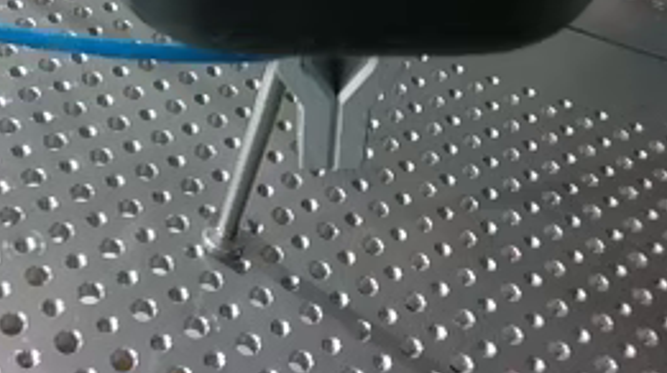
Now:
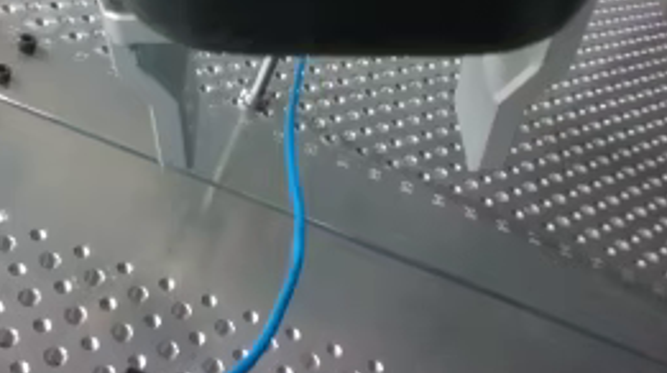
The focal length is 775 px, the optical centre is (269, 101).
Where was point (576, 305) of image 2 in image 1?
[638, 34]
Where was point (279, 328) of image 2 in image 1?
hidden
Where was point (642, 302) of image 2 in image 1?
out of view
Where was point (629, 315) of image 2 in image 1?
out of view
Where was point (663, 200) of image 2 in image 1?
out of view
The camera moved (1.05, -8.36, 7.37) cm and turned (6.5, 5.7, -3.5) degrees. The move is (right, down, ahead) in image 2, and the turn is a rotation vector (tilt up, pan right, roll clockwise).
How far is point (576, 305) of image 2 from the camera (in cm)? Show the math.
In image 1: (638, 34)
Lens distortion: small
Without the rotation = (638, 34) rotated by (-6.5, -5.7, 3.5) degrees = (547, 142)
Parallax in y = 142 - 305 = -163 px
Pixels from centre = 142 - 101 = 41 px
Depth = (focal length * move down - pixels from centre * move ahead) / parallax = (775 * (-8.36) - 41 * 7.37) / (-163) = (-6479 - 302.17) / (-163) = -6781.17 / (-163) = 41.6 cm
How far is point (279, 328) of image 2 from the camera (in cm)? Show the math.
In image 1: hidden, so can't triangulate
Depth ≈ 34.5 cm
